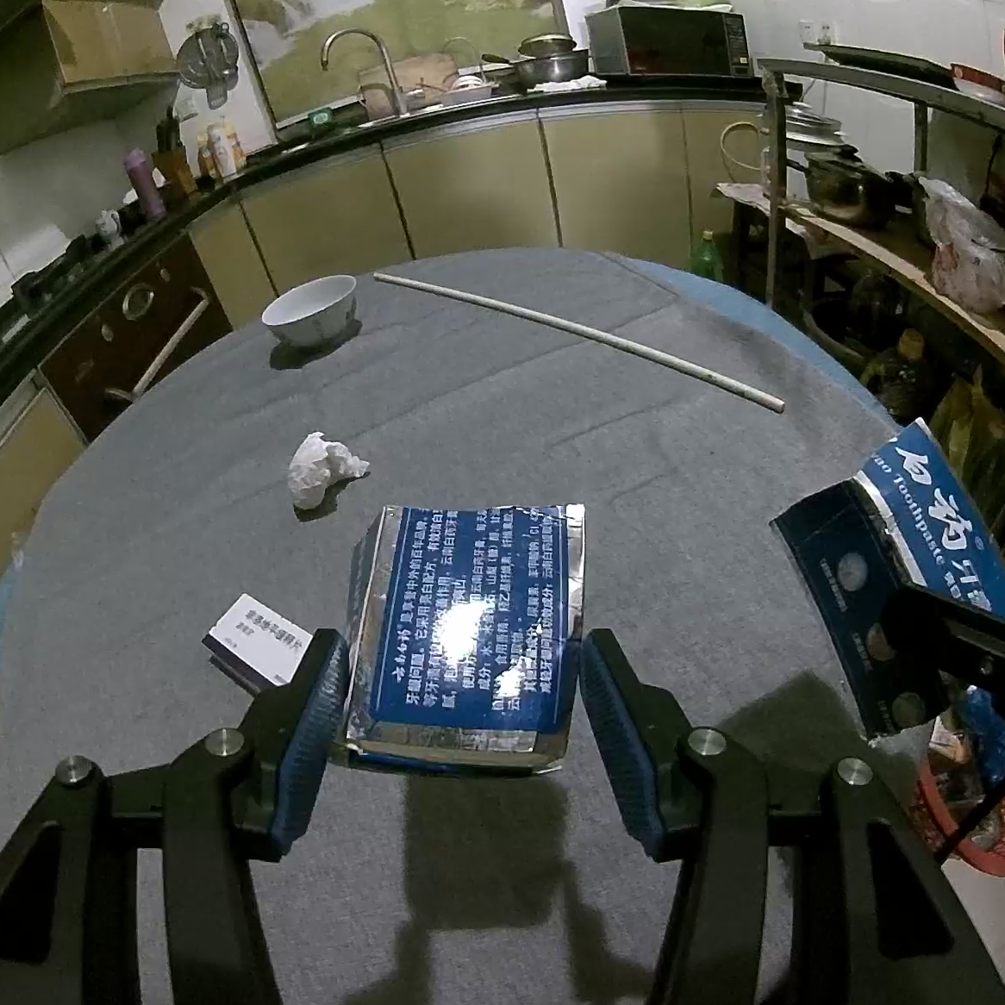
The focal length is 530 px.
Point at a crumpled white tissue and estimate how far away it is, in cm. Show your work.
Location: (322, 471)
Edges: (302, 443), (332, 485)
Size in pixels = √((332 - 302)² + (485 - 443)²) = 52 px
Real size ≈ 3.8 cm
Distance from the camera = focal length × real size / size in pixels = 530 × 3.8 / 52 = 38.7 cm
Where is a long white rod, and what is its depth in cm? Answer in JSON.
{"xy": [584, 332], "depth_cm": 48.0}
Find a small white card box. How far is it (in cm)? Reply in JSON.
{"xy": [262, 647], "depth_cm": 29.7}
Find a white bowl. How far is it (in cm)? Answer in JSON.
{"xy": [311, 320], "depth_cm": 53.2}
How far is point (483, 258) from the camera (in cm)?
67.8
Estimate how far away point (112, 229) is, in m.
1.24
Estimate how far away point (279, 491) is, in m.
0.42
